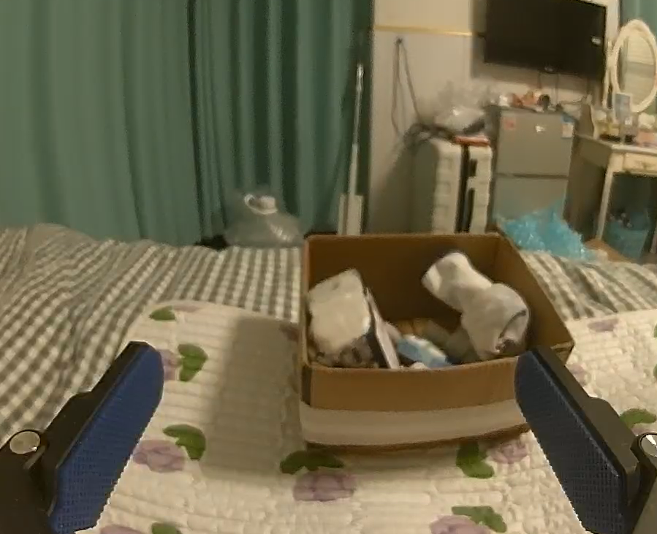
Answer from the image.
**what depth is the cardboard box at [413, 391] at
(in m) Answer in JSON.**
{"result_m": 0.31}

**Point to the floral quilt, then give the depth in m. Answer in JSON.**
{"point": [340, 521], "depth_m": 0.30}

